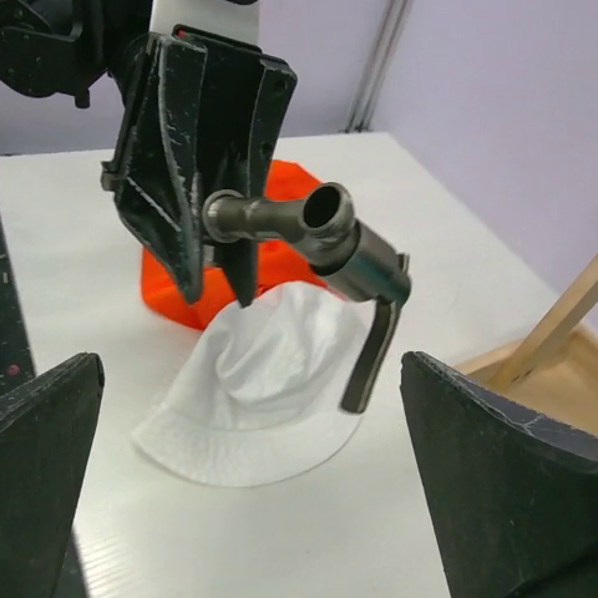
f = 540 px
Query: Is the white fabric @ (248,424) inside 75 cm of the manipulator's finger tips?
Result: Yes.
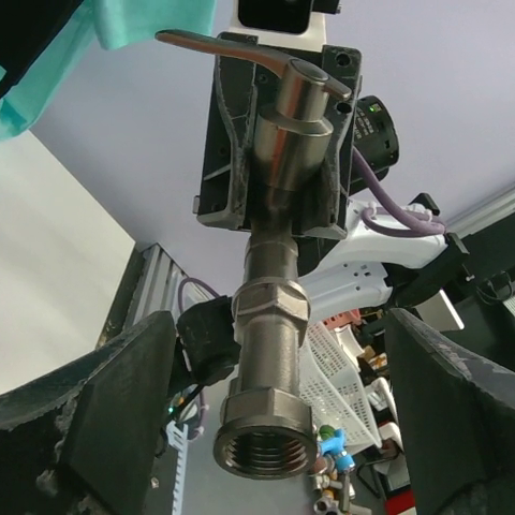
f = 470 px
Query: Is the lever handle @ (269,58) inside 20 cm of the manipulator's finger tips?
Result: Yes.
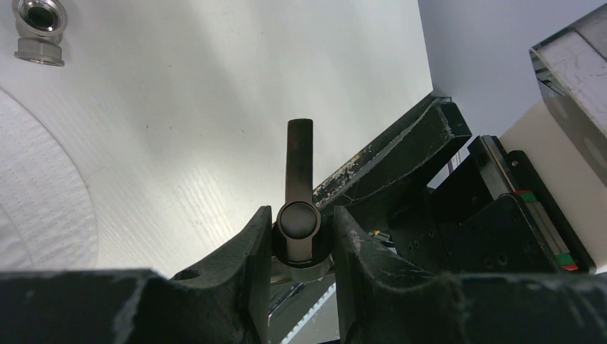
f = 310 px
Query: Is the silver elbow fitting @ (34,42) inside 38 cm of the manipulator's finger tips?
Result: Yes.
